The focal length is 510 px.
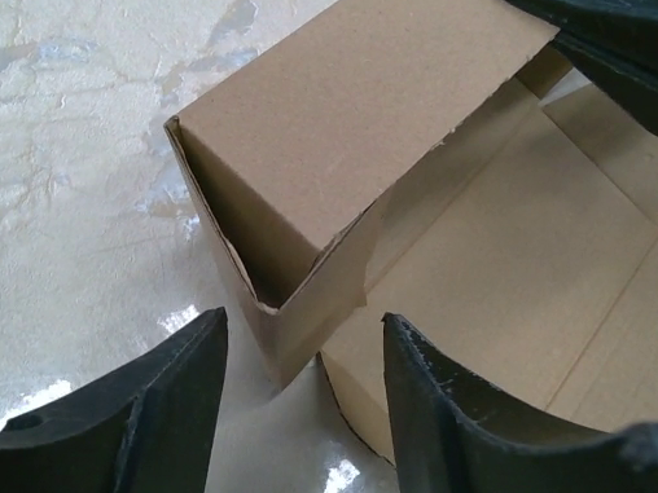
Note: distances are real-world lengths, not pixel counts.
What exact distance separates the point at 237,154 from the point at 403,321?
0.202ft

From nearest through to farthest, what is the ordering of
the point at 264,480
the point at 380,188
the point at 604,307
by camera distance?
the point at 380,188
the point at 264,480
the point at 604,307

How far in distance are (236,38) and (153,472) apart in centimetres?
19.8

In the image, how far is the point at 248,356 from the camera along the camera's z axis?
193 mm

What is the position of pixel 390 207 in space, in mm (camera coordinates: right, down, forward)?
(27, -17, 224)

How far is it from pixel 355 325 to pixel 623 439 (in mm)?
170

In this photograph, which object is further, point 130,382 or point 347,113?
point 347,113

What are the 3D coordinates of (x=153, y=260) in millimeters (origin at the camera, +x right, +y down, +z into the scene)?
(-68, 5, 195)

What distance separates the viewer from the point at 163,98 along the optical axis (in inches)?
8.42

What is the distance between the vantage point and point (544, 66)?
0.245m

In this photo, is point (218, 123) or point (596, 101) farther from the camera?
point (596, 101)

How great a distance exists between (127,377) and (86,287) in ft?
0.346

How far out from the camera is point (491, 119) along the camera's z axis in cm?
24.9

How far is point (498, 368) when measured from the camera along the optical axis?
0.700 feet

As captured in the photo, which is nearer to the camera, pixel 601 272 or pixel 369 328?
pixel 369 328

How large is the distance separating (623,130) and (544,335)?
0.122 meters

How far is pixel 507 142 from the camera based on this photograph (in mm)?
247

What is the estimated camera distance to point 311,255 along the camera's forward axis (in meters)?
0.114

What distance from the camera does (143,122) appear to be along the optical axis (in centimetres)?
20.9

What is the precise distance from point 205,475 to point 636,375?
198 mm

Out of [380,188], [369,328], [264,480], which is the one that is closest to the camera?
[380,188]

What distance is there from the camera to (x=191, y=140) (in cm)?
12.4

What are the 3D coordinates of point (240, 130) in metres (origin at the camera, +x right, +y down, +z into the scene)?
(-0.021, -0.028, 0.122)
